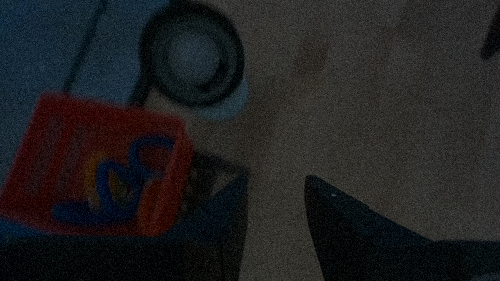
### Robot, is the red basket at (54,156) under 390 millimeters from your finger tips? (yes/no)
Yes.

